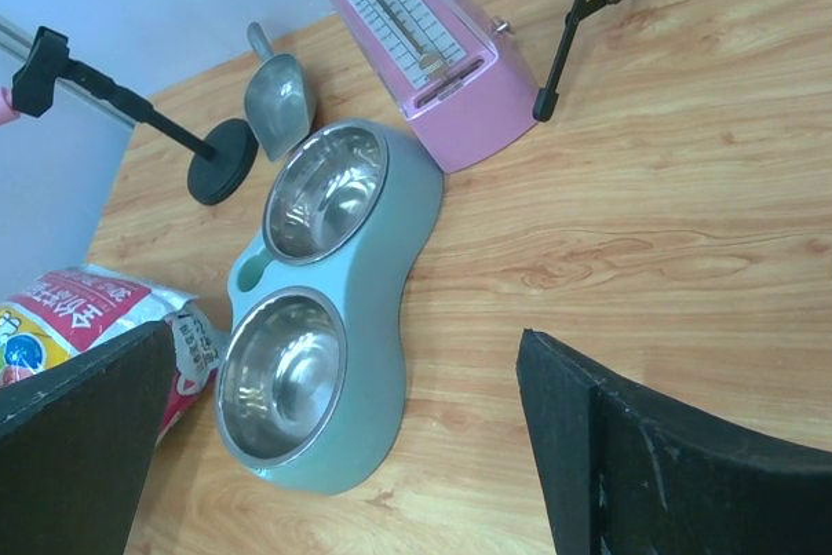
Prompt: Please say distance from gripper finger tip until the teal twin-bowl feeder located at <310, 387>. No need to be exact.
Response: around 33 cm

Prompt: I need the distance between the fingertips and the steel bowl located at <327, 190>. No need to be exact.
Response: around 38 cm

